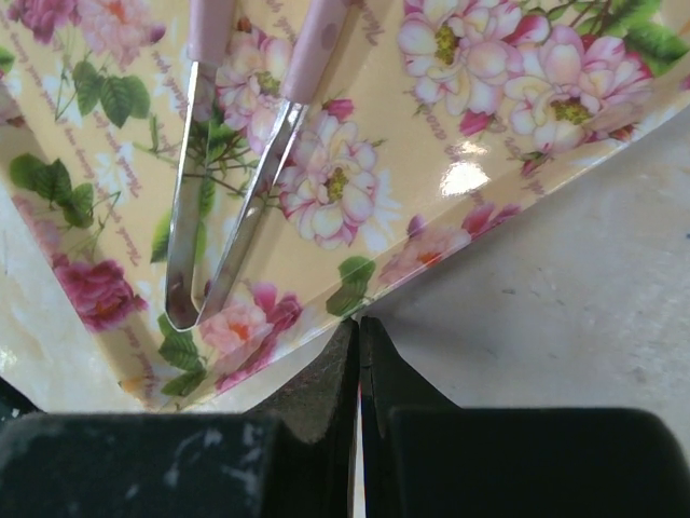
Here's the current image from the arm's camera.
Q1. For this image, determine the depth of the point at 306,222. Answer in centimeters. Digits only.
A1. 15.5

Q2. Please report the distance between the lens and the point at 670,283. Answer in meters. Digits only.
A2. 0.115

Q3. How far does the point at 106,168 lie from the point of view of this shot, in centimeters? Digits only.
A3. 18.3

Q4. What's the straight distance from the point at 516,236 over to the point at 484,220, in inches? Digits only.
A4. 0.4

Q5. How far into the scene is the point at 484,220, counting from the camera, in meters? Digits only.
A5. 0.127

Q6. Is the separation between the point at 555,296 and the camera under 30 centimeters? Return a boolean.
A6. true

